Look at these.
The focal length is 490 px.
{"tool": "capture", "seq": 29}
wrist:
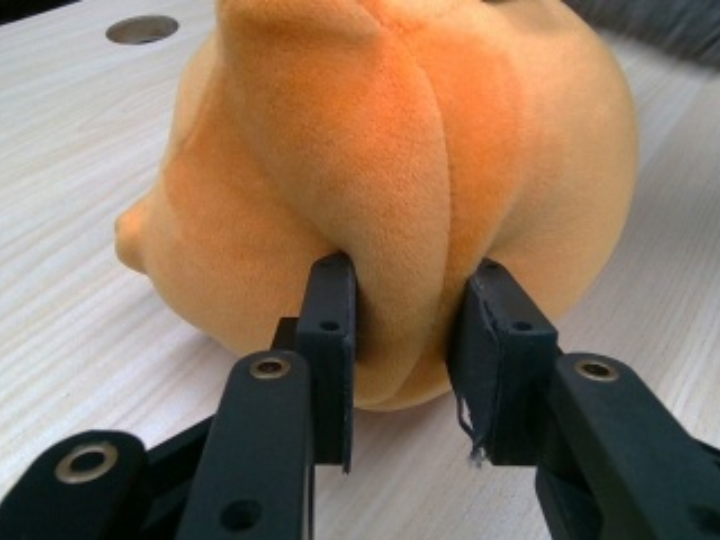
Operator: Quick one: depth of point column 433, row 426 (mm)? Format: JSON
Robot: {"value_mm": 152}
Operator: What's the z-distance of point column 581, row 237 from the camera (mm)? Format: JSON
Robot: {"value_mm": 112}
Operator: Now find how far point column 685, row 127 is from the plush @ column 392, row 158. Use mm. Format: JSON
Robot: {"value_mm": 258}
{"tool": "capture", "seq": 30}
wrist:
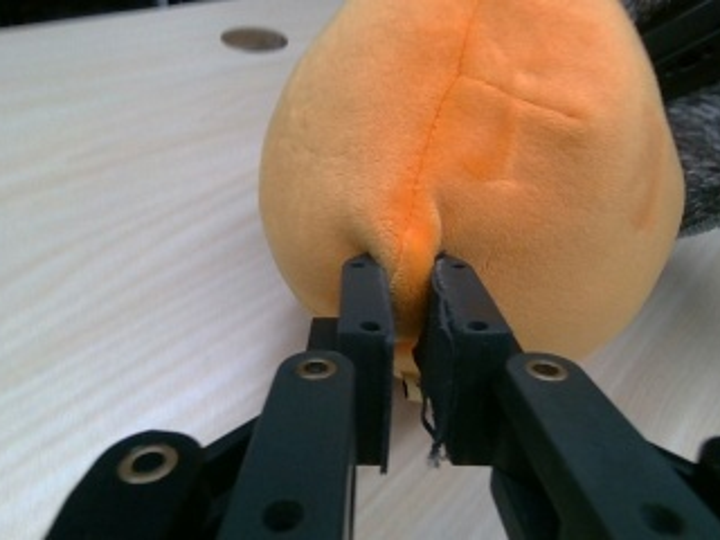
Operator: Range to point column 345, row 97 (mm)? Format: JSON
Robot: {"value_mm": 99}
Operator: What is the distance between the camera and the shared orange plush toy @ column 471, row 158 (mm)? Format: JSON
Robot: {"value_mm": 97}
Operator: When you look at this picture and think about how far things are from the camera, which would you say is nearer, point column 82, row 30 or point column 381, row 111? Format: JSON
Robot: {"value": "point column 381, row 111"}
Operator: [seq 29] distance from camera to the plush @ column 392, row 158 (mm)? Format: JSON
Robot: {"value_mm": 83}
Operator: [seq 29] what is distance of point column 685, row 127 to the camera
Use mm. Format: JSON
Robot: {"value_mm": 265}
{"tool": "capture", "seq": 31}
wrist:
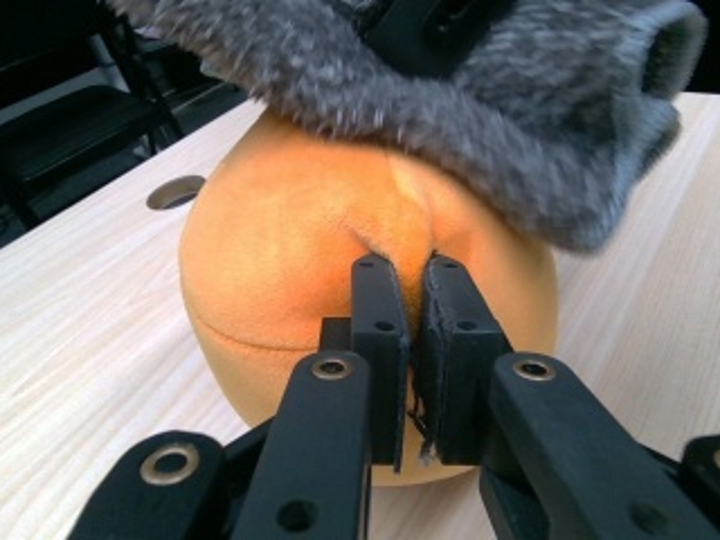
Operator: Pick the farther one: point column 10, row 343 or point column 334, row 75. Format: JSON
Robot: {"value": "point column 10, row 343"}
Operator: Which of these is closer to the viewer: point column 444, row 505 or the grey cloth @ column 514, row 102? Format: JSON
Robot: {"value": "grey cloth @ column 514, row 102"}
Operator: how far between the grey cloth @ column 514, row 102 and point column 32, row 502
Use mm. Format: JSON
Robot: {"value_mm": 241}
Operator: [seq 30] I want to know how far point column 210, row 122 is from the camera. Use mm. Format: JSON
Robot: {"value_mm": 277}
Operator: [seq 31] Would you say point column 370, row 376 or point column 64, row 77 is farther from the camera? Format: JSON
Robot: {"value": "point column 64, row 77"}
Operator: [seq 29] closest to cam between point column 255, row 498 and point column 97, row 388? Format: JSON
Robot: {"value": "point column 255, row 498"}
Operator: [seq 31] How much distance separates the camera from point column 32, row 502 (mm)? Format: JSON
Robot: {"value_mm": 205}
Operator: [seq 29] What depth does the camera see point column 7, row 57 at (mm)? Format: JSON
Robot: {"value_mm": 318}
